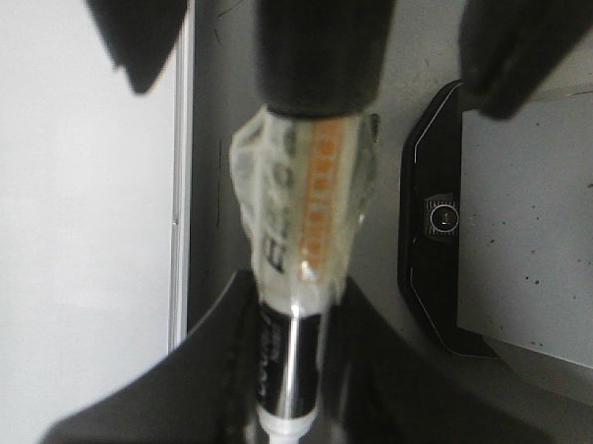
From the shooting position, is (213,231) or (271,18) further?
(213,231)

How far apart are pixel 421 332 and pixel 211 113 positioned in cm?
66.6

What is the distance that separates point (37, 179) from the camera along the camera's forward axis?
1.035 ft

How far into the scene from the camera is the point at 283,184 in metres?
0.083

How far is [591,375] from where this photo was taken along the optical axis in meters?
0.599

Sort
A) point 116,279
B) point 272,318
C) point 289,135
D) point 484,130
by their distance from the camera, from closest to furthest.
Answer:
point 289,135
point 272,318
point 116,279
point 484,130

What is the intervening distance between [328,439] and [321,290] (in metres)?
0.071

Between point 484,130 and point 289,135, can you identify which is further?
point 484,130

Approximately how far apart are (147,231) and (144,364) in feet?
0.347

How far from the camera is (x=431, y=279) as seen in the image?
91.0 cm

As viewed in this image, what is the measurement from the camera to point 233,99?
1.081m

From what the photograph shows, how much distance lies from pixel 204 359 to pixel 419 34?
1070mm

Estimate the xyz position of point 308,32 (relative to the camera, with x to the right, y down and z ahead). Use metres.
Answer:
(0.002, -0.027, 0.067)

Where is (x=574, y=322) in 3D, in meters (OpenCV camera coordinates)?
(0.309, 0.111, 0.547)

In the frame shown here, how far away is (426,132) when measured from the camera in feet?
3.024

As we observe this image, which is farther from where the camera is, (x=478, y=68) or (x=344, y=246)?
(x=344, y=246)

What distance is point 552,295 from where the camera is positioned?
23.02 inches

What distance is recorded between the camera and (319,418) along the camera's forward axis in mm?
141

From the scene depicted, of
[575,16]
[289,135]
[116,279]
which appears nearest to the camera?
[575,16]

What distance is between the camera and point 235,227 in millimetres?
1092

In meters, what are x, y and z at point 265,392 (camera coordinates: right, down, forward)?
(-0.007, 0.037, 0.109)

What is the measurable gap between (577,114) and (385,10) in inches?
22.39

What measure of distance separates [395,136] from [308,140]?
0.996 meters
